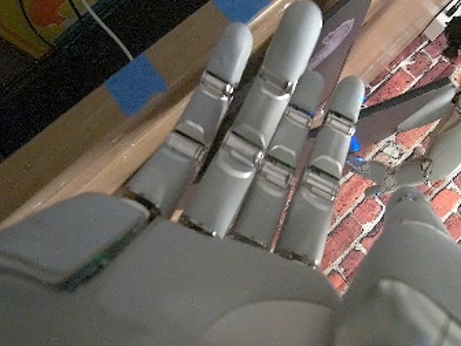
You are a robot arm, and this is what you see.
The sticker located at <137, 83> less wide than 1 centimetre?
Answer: no
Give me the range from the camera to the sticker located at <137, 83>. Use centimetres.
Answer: ~14.2 centimetres
